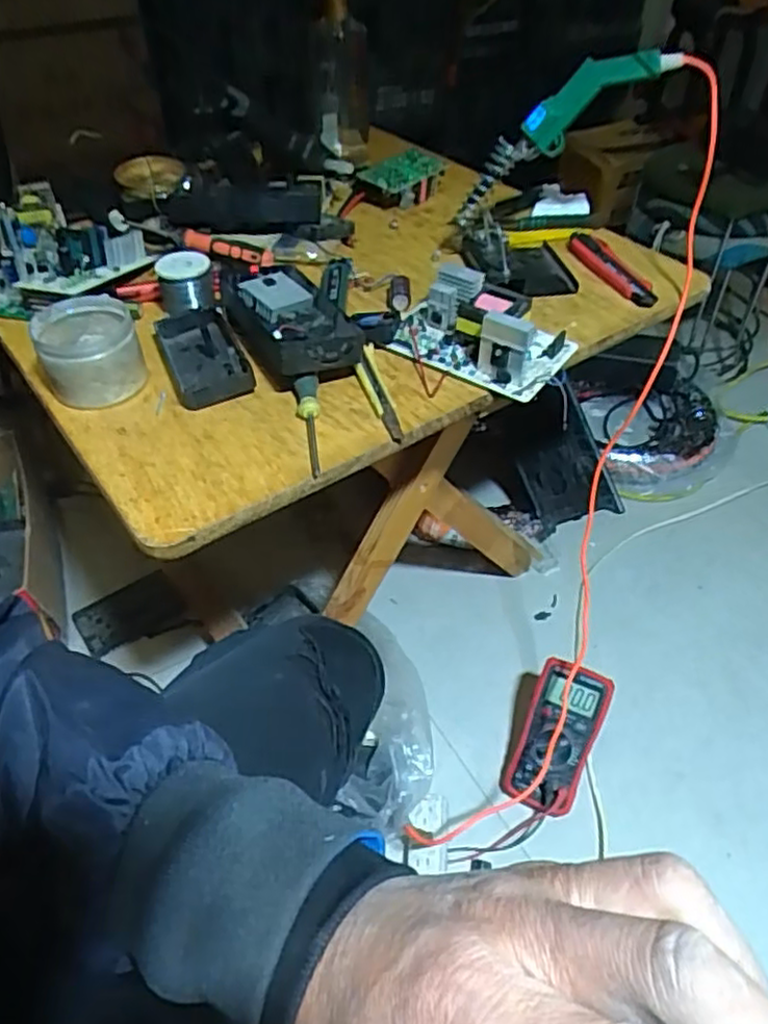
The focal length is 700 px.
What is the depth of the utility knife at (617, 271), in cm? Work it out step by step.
Edges: (571, 235), (654, 304)
Actual span parallel to the image plane ~ 12.0 cm
Apparent span = sqrt((654 - 571)**2 + (304 - 235)**2) = 108 px
Distance = focal length * actual span / apparent span = 700 * 12.0 / 108 = 77.8 cm
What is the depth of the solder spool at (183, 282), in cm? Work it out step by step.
Edges: (184, 250), (183, 314)
Actual span parallel to the image plane ~ 6.3 cm
Apparent span = sqrt((184 - 183)**2 + (314 - 250)**2) = 64 px
Distance = focal length * actual span / apparent span = 700 * 6.3 / 64 = 68.9 cm
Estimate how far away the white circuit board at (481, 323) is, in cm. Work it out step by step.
Edges: (417, 304), (546, 385)
Actual span parallel to the image plane ~ 14.4 cm
Apparent span = sqrt((546 - 417)**2 + (385 - 304)**2) = 152 px
Distance = focal length * actual span / apparent span = 700 * 14.4 / 152 = 66.3 cm
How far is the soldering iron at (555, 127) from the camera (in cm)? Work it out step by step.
Edges: (455, 223), (681, 52)
Actual span parallel to the image plane ~ 28.4 cm
Apparent span = sqrt((681 - 455)**2 + (223 - 52)**2) = 283 px
Distance = focal length * actual span / apparent span = 700 * 28.4 / 283 = 70.2 cm
